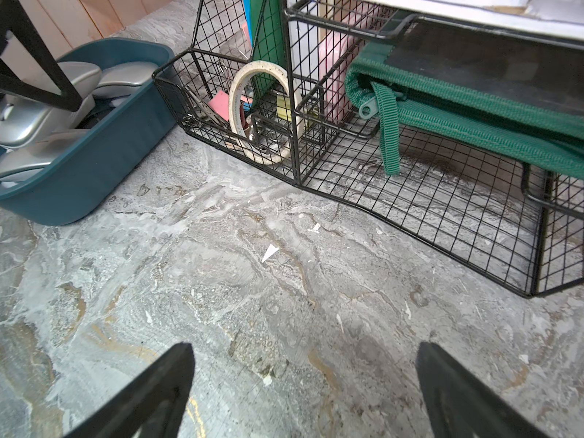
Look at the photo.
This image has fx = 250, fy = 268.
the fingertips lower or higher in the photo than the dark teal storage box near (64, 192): lower
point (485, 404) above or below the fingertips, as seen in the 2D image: below
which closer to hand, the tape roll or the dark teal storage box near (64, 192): tape roll
